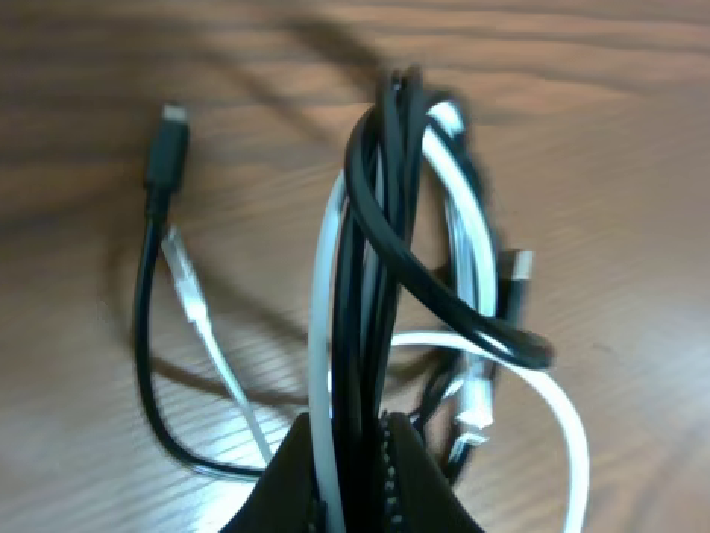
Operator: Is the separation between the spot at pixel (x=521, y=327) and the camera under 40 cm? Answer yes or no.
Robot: yes
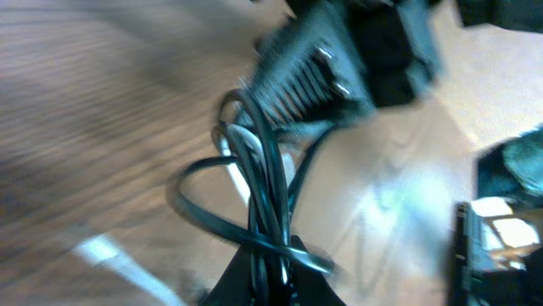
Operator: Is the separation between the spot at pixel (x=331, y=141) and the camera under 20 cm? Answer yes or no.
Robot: no
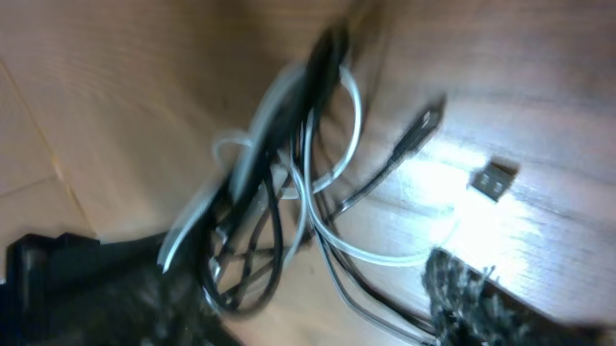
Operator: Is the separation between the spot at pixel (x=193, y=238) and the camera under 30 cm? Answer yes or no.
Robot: yes
